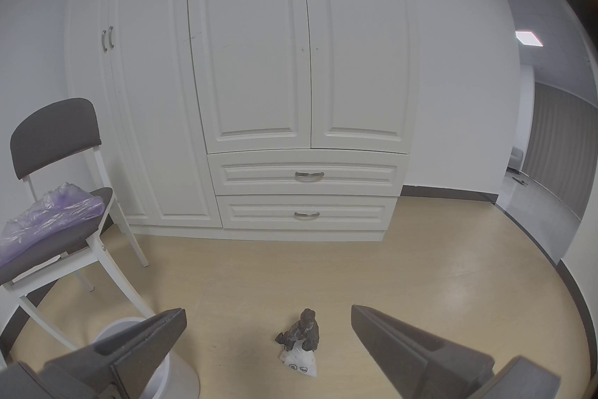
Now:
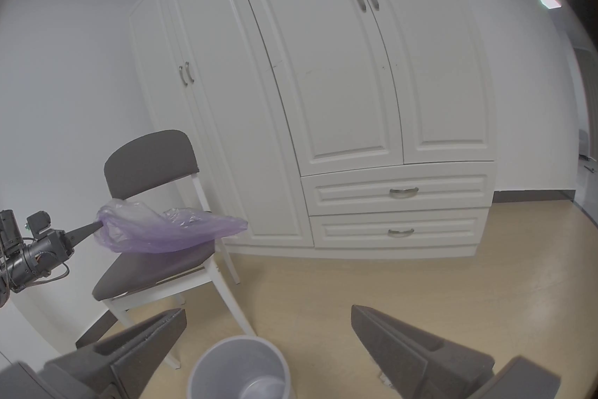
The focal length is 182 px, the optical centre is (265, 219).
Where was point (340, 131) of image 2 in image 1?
[249, 109]
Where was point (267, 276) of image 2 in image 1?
[176, 258]
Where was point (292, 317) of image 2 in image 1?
[196, 299]
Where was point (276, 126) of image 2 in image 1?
[186, 100]
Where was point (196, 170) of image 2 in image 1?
[98, 142]
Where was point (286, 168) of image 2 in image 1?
[193, 144]
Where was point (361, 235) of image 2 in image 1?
[268, 217]
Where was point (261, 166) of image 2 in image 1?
[169, 141]
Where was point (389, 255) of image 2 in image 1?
[297, 238]
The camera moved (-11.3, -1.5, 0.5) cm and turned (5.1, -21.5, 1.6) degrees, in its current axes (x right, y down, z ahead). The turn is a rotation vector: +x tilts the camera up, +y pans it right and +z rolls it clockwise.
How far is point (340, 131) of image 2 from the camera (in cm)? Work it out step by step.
In image 1: (249, 109)
Lens distortion: too large to triangulate
Estimated depth ≈ 58.2 cm
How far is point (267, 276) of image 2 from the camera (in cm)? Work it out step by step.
In image 1: (176, 258)
Lens distortion: too large to triangulate
Estimated depth ≈ 91.4 cm
